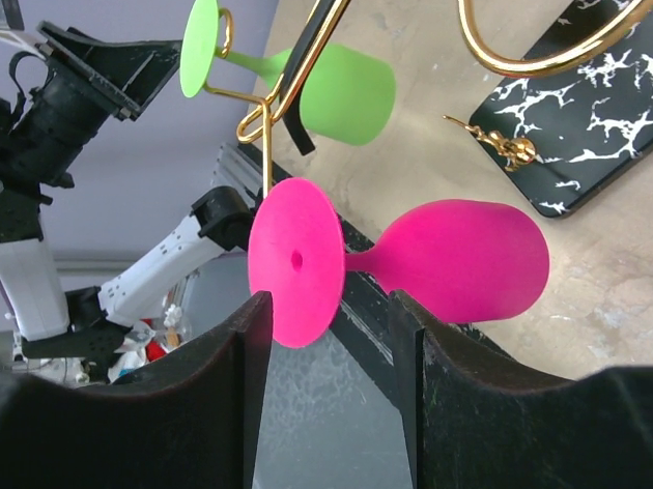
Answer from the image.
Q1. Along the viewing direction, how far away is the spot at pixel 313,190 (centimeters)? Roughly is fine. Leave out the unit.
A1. 17

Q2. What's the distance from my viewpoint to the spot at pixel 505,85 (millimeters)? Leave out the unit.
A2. 389

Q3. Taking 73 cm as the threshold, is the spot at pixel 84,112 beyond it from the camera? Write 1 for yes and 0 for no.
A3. 0

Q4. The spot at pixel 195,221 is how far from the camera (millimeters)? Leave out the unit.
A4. 593

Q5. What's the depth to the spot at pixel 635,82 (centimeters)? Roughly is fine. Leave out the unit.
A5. 31

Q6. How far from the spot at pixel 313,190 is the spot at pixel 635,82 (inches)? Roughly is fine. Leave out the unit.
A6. 12

